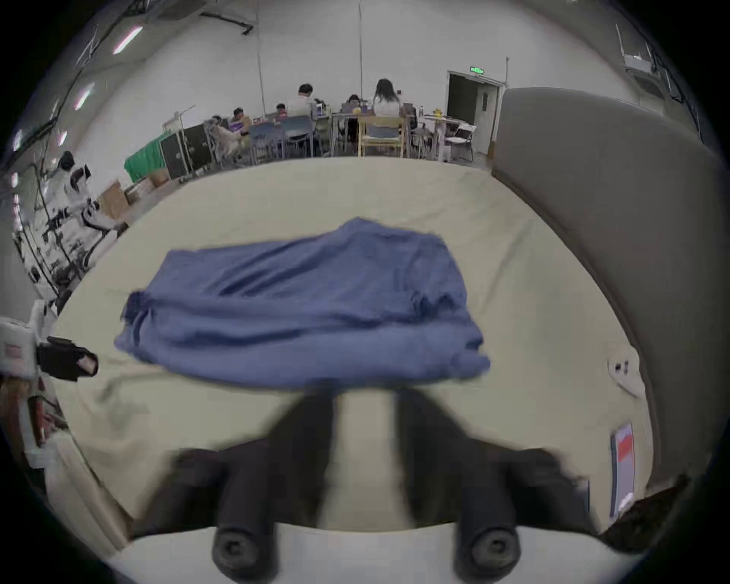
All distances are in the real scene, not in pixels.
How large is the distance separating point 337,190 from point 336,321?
51.0 centimetres

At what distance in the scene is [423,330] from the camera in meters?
0.257

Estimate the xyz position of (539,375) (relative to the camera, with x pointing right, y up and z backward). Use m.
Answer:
(0.245, -0.115, -0.224)

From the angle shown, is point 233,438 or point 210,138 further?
point 210,138

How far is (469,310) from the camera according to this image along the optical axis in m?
0.301

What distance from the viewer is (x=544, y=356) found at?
24.2cm

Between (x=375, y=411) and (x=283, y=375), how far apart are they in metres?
0.109

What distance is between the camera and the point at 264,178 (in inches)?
31.90

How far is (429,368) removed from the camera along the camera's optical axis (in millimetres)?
228

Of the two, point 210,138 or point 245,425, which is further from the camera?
point 210,138

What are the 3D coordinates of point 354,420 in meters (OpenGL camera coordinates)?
(-0.011, -0.132, -0.199)

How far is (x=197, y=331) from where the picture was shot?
0.243 meters

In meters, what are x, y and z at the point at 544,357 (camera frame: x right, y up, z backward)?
(0.269, -0.096, -0.241)

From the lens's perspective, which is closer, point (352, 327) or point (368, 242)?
point (352, 327)

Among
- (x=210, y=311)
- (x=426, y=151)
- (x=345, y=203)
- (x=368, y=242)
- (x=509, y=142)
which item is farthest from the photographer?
(x=426, y=151)

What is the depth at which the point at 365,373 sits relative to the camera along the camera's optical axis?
0.226 meters

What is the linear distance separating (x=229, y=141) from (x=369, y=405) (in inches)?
162.33

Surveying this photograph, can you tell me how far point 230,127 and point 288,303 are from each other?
14.691 feet

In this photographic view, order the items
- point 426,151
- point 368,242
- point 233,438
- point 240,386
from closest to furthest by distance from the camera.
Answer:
point 233,438 < point 240,386 < point 368,242 < point 426,151

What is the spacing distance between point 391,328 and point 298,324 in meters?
0.117

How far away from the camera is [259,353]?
0.782 feet

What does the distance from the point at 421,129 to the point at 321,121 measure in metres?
1.511

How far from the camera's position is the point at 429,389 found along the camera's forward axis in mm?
224
